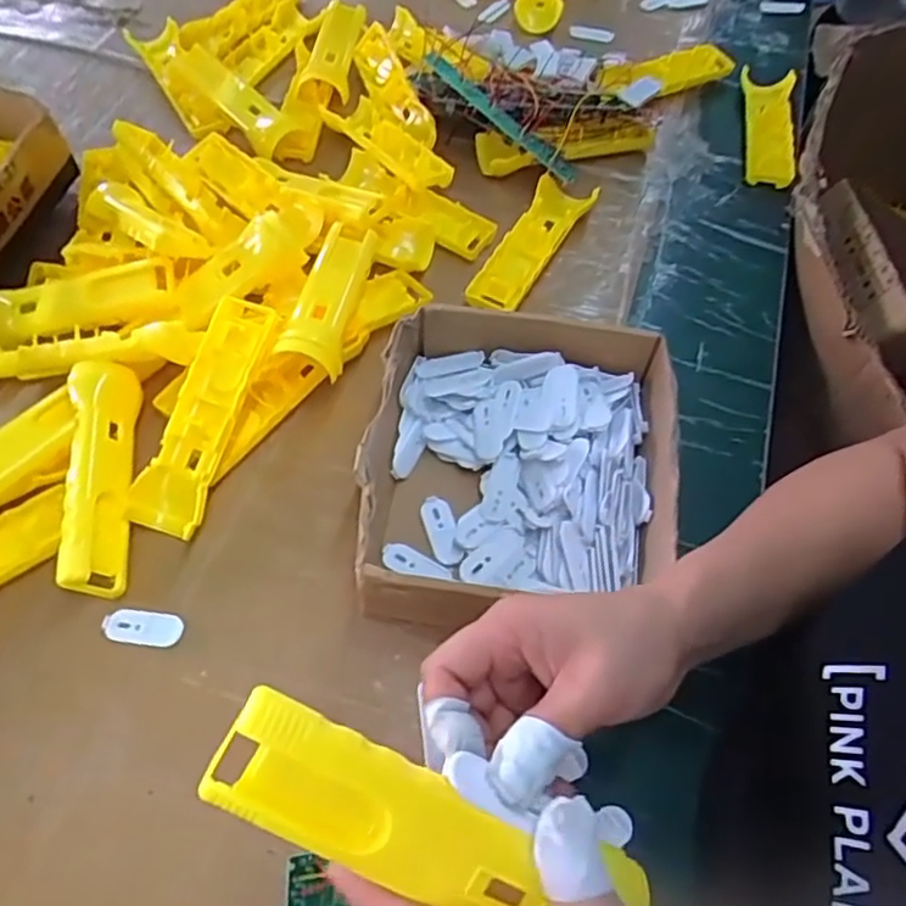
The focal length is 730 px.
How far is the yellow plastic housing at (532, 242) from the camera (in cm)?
61.7
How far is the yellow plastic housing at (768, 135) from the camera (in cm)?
71.7
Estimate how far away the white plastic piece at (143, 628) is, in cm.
45.3
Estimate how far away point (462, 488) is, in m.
0.440
